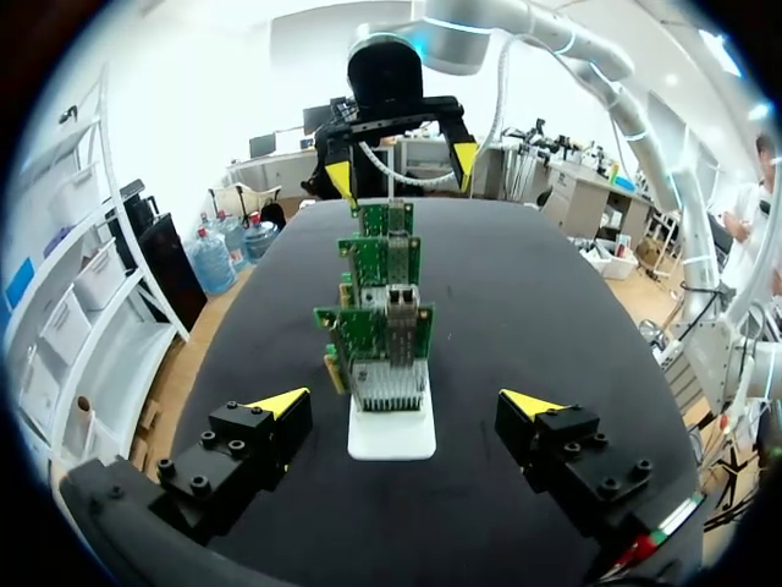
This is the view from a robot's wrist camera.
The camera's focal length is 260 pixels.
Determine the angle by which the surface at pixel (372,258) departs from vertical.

4°

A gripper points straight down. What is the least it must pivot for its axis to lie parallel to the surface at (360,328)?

5°

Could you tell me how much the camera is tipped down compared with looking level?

40°

